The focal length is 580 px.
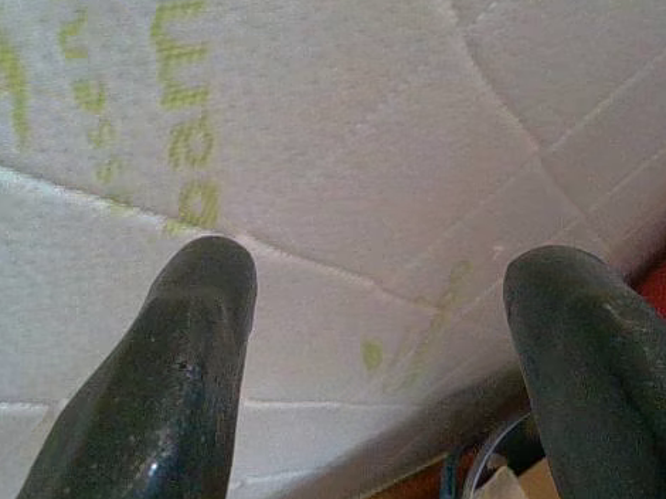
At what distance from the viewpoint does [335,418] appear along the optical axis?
1.344 ft

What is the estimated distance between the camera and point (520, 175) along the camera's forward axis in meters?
0.25

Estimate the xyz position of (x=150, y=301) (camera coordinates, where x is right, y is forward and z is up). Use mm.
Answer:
(-25, 79, -7)

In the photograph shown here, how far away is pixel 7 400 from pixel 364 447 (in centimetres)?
37.3

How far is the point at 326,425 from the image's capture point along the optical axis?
0.42 m

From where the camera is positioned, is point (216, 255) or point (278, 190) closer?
point (216, 255)

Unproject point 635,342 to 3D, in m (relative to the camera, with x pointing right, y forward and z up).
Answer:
(0.036, 0.068, -0.011)

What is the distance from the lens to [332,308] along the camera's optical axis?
0.27m

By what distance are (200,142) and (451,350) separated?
29.4 cm

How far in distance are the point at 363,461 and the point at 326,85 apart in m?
0.49

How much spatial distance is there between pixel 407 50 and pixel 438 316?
0.673 ft

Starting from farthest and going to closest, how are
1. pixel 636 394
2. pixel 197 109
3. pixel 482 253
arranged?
pixel 482 253 → pixel 197 109 → pixel 636 394

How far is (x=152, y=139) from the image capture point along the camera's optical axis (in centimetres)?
15.1

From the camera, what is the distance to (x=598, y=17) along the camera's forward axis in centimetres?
19.5

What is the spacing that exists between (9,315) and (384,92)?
0.447 ft

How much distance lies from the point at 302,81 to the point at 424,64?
1.62 inches

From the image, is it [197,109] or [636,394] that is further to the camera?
[197,109]

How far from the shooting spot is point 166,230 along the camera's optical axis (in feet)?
0.59

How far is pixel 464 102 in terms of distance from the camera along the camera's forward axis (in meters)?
0.20

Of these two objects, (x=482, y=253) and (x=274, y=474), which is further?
(x=274, y=474)

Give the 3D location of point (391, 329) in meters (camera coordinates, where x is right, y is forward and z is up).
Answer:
(0.033, 0.325, -0.045)

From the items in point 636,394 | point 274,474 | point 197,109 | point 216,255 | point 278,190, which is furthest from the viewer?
point 274,474

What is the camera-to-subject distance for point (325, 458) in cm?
49.4
